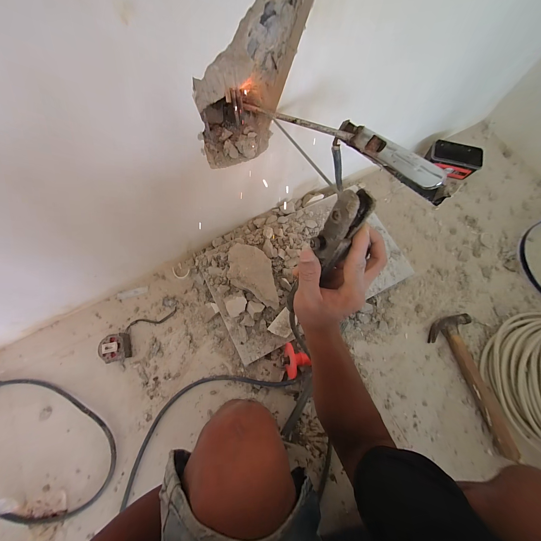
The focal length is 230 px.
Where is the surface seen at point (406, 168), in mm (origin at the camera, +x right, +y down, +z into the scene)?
(151, -114, 261)

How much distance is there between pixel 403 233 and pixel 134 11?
69.5 centimetres

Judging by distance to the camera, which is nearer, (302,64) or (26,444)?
(302,64)

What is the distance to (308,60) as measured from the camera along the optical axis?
0.34 meters

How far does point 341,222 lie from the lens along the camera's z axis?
0.676 feet

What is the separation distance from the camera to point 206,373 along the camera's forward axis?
1.887 ft

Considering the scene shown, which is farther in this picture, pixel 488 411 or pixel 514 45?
pixel 514 45

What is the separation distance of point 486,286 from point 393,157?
58.8 centimetres

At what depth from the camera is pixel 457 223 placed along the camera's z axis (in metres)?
0.68

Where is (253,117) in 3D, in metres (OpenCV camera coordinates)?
(-0.031, -0.280, 0.427)

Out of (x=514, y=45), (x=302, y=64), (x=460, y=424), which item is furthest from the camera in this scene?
(x=514, y=45)

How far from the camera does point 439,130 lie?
0.77m

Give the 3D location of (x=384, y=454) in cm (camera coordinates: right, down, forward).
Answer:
(14.2, 23.0, 29.2)

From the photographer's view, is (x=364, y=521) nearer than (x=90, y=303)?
Yes

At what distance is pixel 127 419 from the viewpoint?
1.799 feet

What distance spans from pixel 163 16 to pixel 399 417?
78.0 cm

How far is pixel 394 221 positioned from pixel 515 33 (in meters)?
0.52

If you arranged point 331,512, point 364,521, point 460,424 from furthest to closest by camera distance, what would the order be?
point 460,424
point 331,512
point 364,521

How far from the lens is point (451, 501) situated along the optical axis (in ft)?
0.82

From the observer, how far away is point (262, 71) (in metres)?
0.37

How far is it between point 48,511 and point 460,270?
1116mm

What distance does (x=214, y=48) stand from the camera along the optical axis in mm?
267

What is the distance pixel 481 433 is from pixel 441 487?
404mm
